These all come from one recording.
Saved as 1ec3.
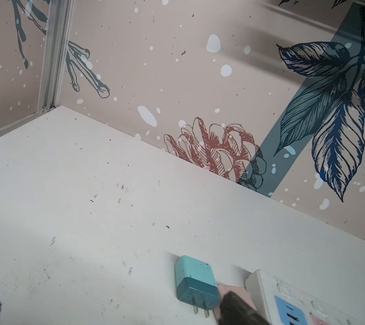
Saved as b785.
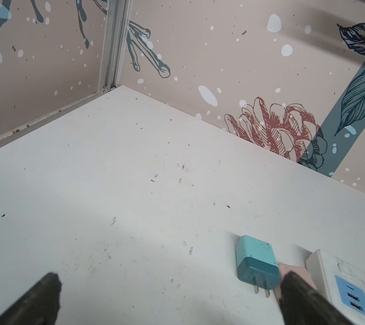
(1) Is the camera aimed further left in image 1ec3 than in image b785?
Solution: no
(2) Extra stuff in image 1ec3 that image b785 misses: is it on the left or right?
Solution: right
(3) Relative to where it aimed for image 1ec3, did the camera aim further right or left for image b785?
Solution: left
